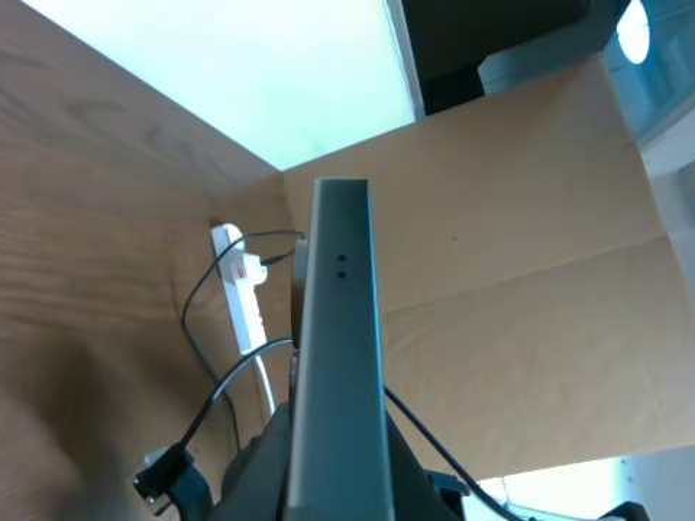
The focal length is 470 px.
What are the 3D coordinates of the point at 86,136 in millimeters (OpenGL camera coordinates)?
(-293, 139, -523)

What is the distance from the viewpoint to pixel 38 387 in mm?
378

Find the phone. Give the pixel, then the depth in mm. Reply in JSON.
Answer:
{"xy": [340, 348], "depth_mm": 83}

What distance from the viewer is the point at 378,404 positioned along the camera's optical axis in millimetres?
75

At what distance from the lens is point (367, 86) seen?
89.7 centimetres

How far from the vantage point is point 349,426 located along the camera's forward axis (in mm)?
72

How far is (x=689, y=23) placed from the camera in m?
3.15

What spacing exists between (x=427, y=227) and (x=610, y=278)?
0.40m

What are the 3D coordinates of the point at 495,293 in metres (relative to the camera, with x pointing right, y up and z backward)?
(0.329, -0.072, -1.045)

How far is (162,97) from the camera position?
2.377 ft

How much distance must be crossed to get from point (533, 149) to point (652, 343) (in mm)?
476

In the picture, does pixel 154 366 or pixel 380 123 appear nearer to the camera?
pixel 154 366

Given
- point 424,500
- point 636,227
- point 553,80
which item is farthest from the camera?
point 553,80

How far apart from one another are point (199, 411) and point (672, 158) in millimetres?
3565

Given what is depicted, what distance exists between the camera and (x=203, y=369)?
0.62 metres

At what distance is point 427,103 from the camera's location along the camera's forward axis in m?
1.11

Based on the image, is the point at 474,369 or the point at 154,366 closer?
the point at 154,366

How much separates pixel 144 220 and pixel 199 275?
123 mm
